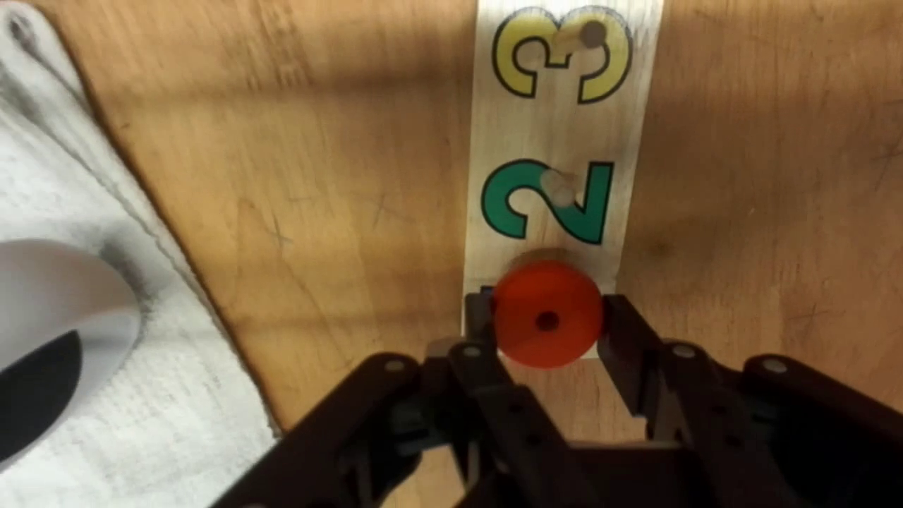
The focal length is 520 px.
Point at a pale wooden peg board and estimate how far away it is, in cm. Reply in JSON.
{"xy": [547, 129], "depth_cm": 17.2}
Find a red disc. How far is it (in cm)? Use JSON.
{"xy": [547, 298], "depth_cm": 16.3}
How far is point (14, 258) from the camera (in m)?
0.134
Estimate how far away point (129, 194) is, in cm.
17.3
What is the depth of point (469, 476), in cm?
10.9
